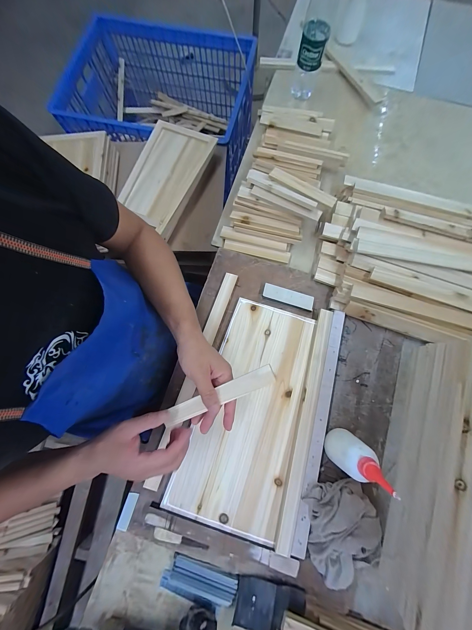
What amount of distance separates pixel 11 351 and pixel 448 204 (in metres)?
0.80

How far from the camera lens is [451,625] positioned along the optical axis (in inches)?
10.18

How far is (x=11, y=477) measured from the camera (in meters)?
0.30

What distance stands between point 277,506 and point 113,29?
203.7cm

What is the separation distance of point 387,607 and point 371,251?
66.2cm

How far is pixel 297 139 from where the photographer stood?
54.0 centimetres

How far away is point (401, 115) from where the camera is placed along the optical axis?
23.63 inches

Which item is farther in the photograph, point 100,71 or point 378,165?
point 100,71

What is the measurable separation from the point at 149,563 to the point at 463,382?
62.3cm

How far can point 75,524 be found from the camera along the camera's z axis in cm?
92.9

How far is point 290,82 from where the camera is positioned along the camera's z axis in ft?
2.06

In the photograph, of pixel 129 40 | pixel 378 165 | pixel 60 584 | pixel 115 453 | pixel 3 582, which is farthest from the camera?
pixel 129 40

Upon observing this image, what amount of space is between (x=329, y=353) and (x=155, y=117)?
5.802 feet

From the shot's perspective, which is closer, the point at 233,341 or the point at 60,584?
the point at 233,341

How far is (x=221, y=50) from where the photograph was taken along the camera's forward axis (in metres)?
1.09

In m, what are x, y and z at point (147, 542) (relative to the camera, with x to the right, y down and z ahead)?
(-0.166, 0.426, 0.410)

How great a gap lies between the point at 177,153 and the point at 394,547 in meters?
1.28

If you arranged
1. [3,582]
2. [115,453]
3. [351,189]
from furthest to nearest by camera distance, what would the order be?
[3,582]
[351,189]
[115,453]

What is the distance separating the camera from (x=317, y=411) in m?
0.43

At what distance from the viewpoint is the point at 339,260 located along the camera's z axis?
498mm

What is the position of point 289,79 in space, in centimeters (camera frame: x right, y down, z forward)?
(15.2, -67.3, 62.4)

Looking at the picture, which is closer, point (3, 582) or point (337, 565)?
point (337, 565)

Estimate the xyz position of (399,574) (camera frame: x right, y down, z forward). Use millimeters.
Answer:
(262, 416, 350)
